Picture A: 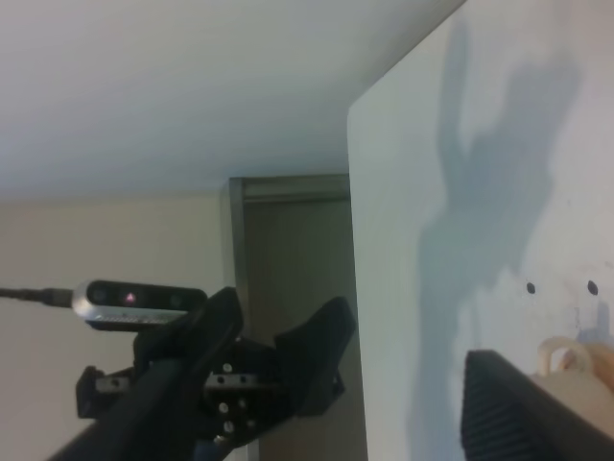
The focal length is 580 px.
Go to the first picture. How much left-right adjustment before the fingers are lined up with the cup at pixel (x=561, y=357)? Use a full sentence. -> Lining my fingers up with the cup at pixel (x=561, y=357) takes a sideways move of 12.9 cm to the right.
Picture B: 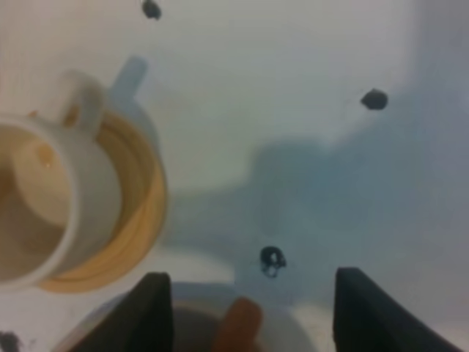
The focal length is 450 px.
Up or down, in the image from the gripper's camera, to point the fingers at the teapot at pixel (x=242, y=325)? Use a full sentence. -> Judging by the wrist camera, the tool tip reaches alignment with the teapot at pixel (x=242, y=325) by moving down.
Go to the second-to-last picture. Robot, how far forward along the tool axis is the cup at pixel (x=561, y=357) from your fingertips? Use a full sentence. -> Ignoring sideways offset, the cup at pixel (x=561, y=357) is ahead of the fingertips along the approach axis by 14.7 cm.
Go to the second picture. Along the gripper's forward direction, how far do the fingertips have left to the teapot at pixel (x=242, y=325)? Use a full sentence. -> Measured along the approach axis, the fingertips are short of the teapot at pixel (x=242, y=325) by 2.9 cm.
